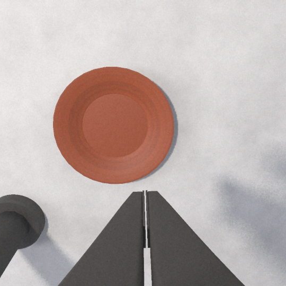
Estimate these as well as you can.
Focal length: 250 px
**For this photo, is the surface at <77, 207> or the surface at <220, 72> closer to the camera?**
the surface at <220, 72>

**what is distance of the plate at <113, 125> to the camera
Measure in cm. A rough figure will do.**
around 37 cm

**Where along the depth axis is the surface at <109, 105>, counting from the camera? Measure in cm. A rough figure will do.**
around 37 cm

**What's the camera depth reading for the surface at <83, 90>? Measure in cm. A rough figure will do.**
around 35 cm

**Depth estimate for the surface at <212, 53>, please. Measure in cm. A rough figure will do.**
around 35 cm

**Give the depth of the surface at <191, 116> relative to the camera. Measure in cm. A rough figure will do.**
around 38 cm

